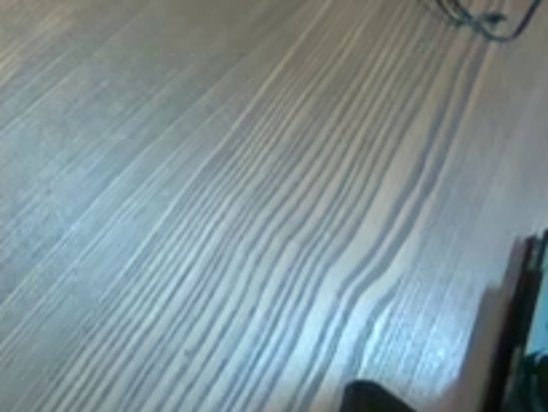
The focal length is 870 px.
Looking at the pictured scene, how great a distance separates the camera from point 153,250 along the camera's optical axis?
1.597 ft

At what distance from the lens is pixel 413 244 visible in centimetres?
62.5

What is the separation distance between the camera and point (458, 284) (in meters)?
0.635

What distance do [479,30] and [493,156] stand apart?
13.9 centimetres

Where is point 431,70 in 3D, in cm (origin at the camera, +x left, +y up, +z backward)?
(-12.2, 11.1, -73.4)

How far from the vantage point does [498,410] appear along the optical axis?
60.3 centimetres

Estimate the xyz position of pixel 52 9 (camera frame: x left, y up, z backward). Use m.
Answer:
(0.137, 0.122, -0.518)

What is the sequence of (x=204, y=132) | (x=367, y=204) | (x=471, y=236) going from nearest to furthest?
(x=204, y=132) < (x=367, y=204) < (x=471, y=236)

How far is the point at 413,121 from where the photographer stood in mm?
689

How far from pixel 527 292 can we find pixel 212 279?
254mm

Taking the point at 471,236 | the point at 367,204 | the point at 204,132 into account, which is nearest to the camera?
the point at 204,132

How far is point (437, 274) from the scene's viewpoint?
62.6 cm

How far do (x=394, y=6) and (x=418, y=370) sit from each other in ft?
1.038

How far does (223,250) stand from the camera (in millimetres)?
519

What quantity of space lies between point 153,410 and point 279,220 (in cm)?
15.9

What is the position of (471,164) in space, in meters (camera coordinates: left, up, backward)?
(-0.145, 0.034, -0.708)

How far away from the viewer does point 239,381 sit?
1.596 feet

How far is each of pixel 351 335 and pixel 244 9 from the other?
240 millimetres

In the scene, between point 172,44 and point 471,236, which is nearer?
point 172,44

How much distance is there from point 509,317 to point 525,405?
94 mm

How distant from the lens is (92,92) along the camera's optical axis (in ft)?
1.669

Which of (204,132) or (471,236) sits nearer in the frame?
(204,132)
